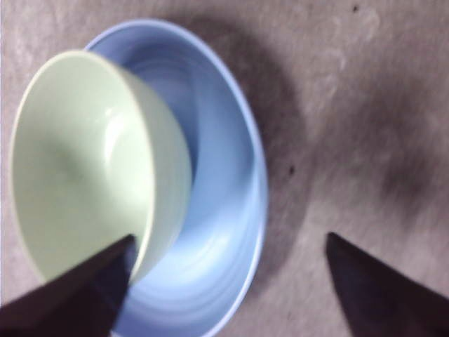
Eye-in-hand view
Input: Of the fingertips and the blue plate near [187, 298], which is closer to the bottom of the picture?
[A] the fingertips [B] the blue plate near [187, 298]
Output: B
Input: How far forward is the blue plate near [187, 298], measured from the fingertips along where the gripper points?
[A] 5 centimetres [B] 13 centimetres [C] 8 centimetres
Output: A
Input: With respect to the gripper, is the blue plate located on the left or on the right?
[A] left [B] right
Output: A
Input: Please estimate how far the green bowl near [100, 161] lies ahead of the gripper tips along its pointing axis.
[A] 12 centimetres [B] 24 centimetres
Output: A
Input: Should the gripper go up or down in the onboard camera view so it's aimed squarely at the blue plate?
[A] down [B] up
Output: A
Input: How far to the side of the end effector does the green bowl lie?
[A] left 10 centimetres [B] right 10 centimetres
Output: A
